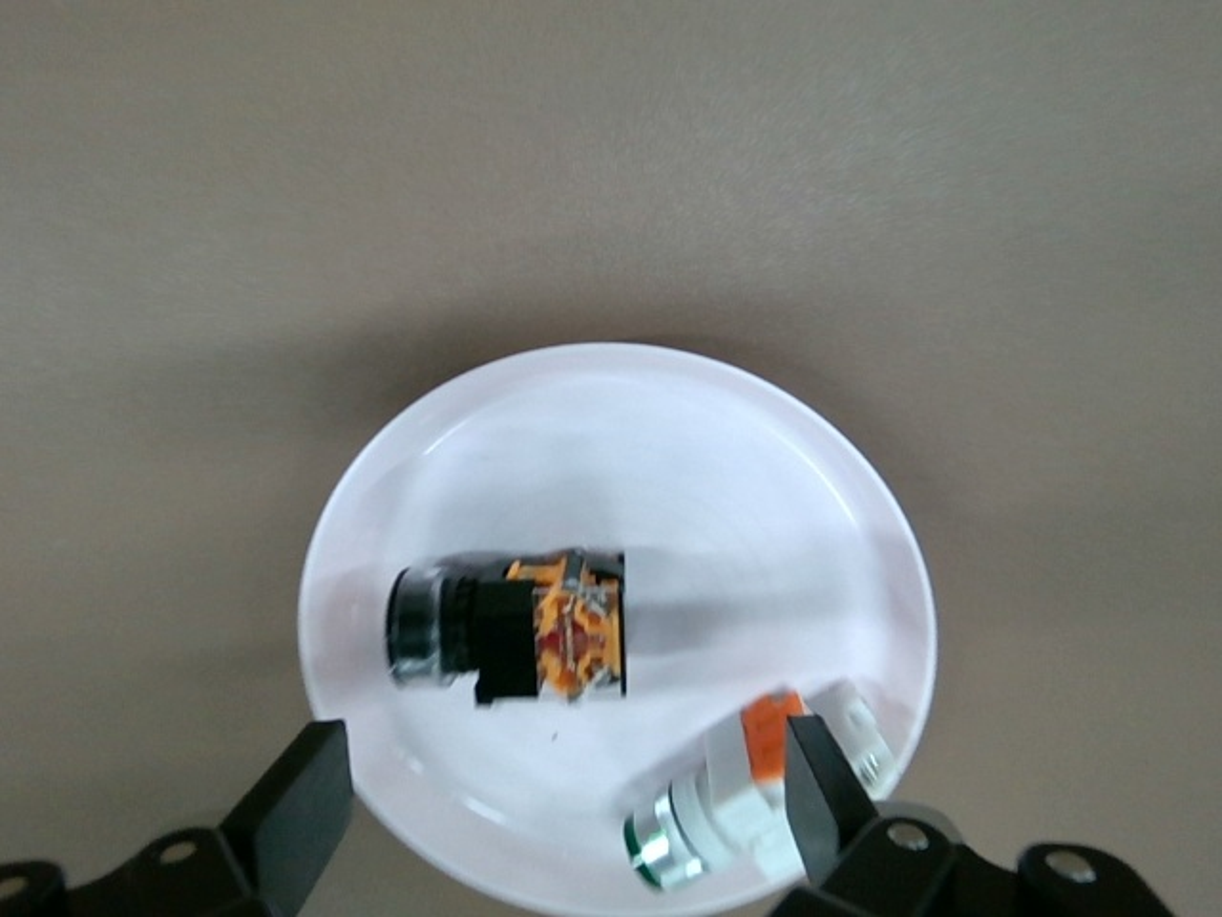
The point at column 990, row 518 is 0.0 cm above the table.
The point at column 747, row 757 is 2.0 cm above the table.
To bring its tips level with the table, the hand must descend 6.9 cm.
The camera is 21.2 cm above the table.
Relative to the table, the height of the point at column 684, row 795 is 1.9 cm.
